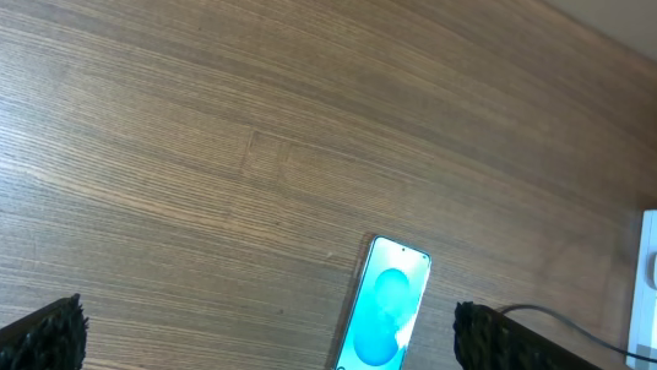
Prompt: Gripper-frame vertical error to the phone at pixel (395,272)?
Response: 180 mm down.

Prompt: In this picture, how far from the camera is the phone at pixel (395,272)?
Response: 393 mm.

